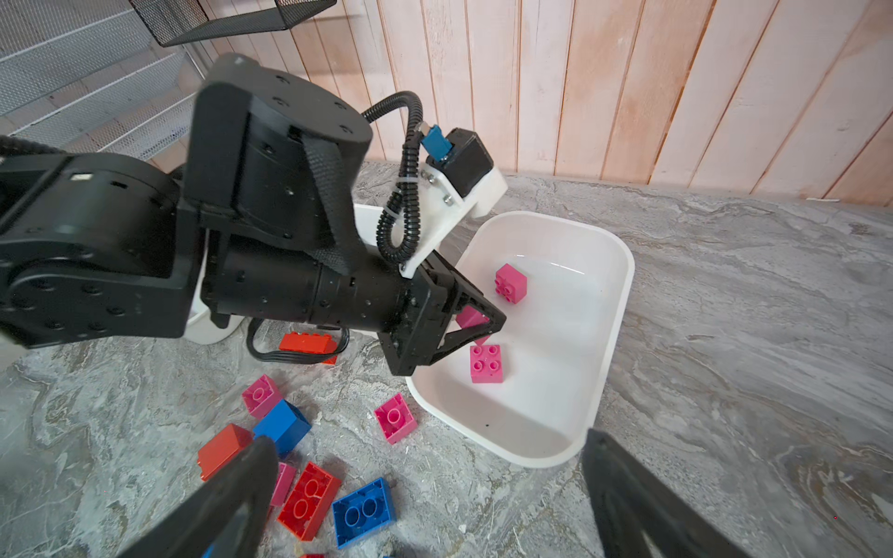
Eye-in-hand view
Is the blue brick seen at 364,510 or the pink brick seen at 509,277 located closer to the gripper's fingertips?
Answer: the blue brick
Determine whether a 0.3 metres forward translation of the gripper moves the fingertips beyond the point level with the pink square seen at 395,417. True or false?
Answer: true
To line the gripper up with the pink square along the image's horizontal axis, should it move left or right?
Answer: left
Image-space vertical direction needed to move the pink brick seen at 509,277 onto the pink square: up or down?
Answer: down
